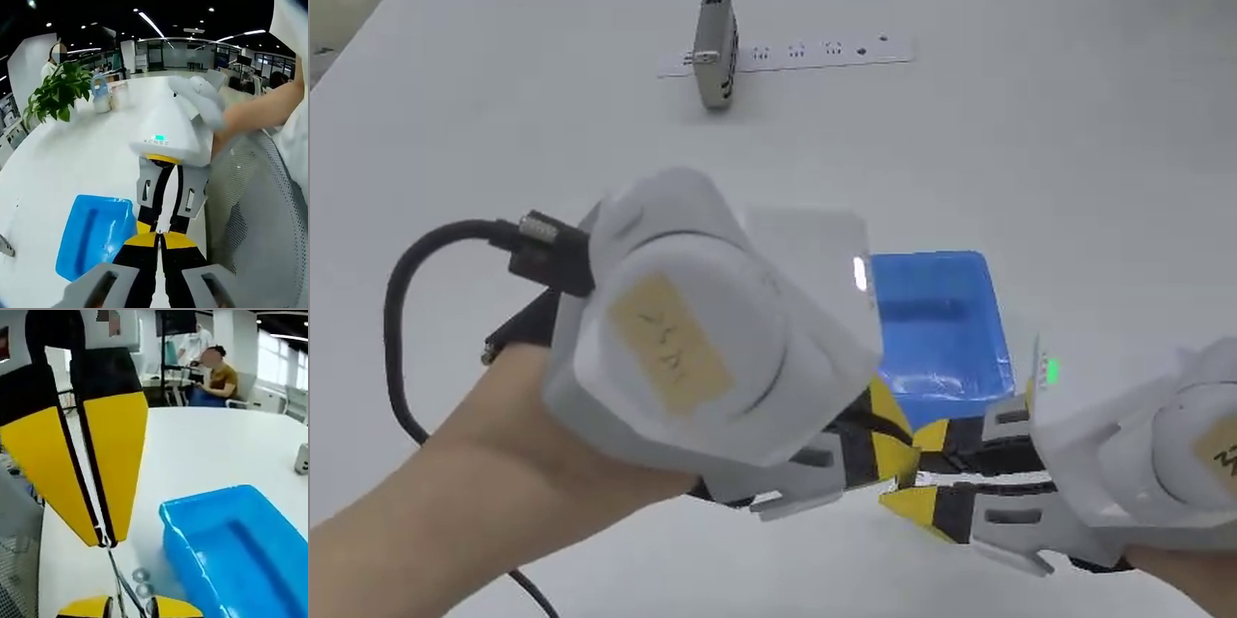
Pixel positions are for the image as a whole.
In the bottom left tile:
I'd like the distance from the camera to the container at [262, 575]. The camera is 16.6 centimeters from the container at [262, 575].
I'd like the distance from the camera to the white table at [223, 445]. The camera is 45.9 centimeters from the white table at [223, 445].
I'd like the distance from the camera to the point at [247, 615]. The camera is 12.9 centimeters from the point at [247, 615].
